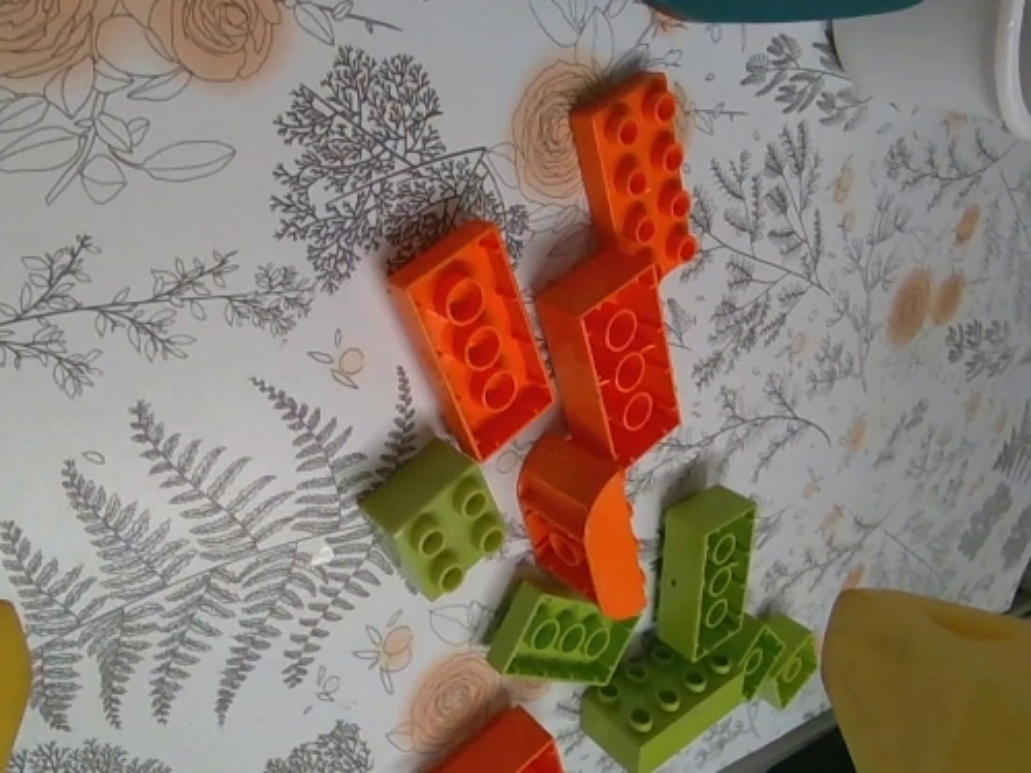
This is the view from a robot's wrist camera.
Prompt: Hey, in this wrist-cam shot, is the orange brick @ (455,294) down or up from the lime green studded plastic brick @ (441,519)?
(A) up (B) down
Response: A

Prompt: Fingers open to 5.3cm. Is the lime green studded plastic brick @ (441,519) too wide for them?
(A) Yes (B) No
Response: B

